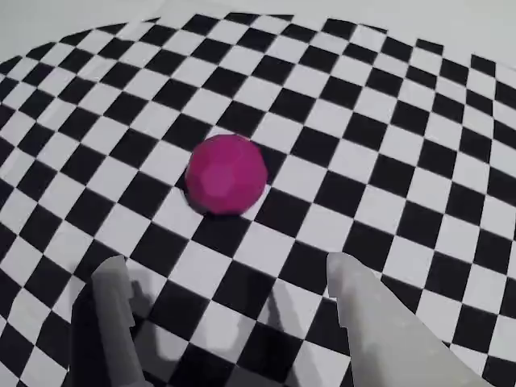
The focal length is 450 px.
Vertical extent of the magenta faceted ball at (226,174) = 3.1 cm
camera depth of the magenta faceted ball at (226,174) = 16.9 cm
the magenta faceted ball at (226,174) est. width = 3.3 cm
